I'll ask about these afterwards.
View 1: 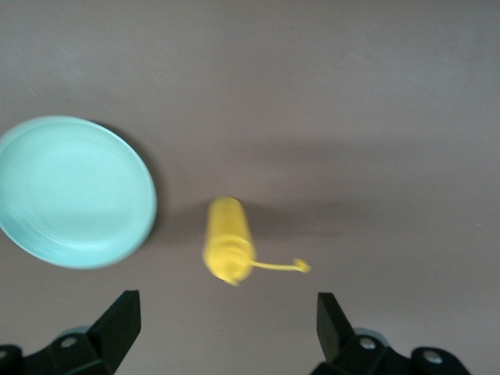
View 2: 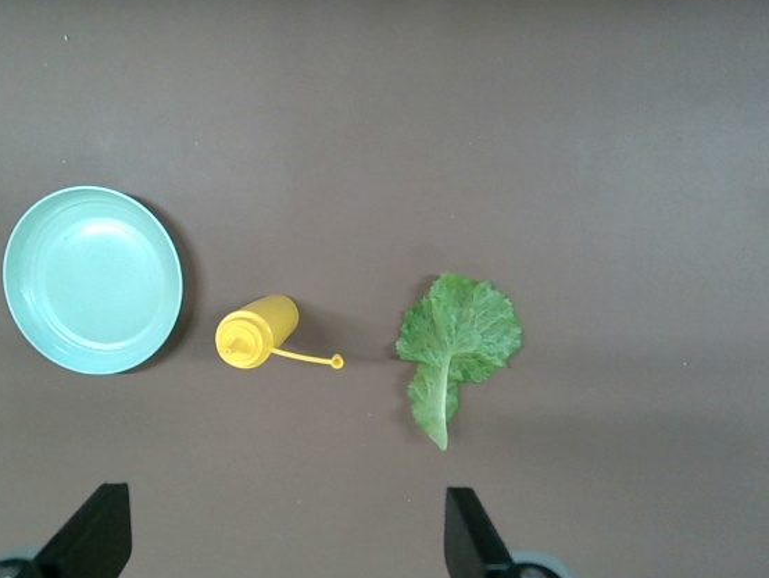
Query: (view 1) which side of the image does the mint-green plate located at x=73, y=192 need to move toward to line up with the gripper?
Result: Right
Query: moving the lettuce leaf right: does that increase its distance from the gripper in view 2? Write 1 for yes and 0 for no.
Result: 1
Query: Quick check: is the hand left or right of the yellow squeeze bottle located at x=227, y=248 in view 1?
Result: Right
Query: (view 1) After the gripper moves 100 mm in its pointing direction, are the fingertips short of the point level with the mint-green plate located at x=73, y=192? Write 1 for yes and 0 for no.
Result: 1
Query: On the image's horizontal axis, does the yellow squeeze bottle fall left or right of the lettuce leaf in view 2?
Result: Left
